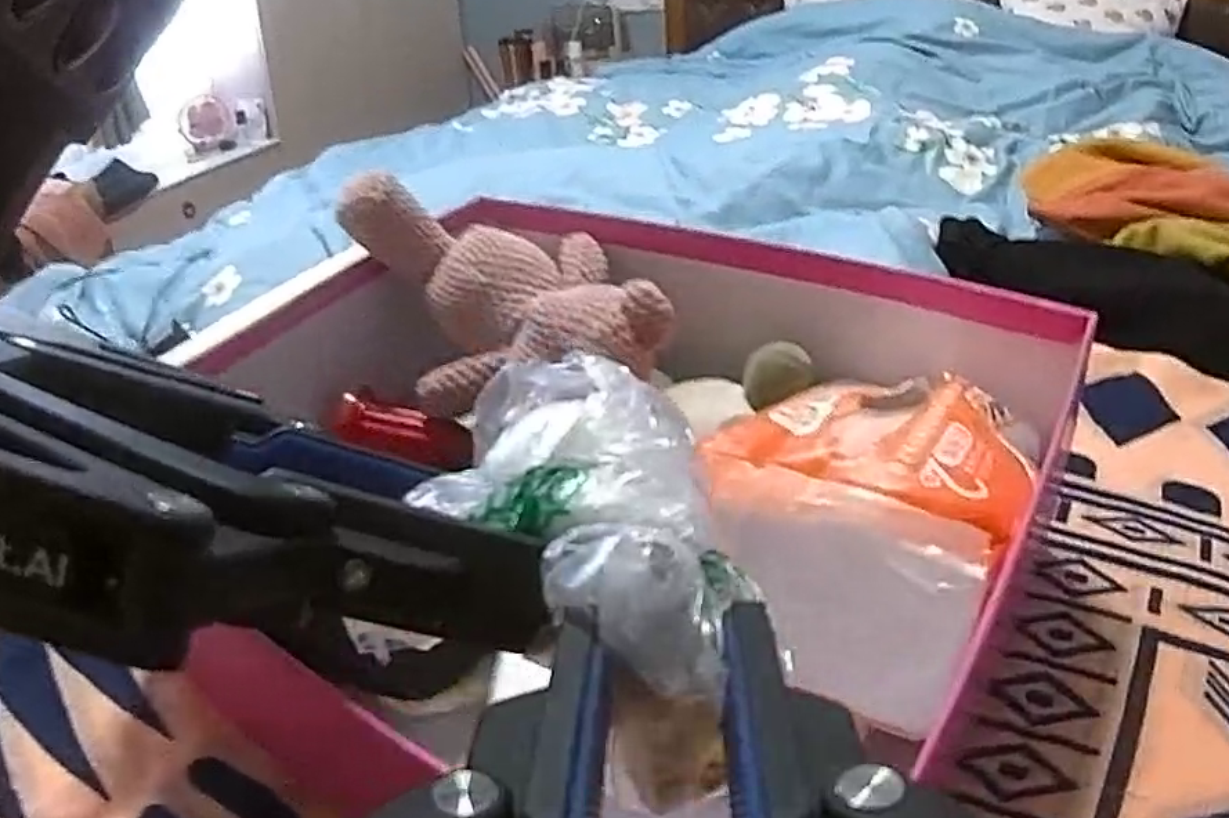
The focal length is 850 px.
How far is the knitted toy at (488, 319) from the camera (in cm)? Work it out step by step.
Real size: about 7.6 cm
Edges: (460, 413), (514, 235)
Apparent size = sqrt((514 - 460)^2 + (413 - 235)^2) = 186 px
Depth = focal length * real size / apparent size = 850 * 7.6 / 186 = 34.7 cm
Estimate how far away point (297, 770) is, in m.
0.24
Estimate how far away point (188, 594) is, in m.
0.08
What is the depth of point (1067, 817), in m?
0.22
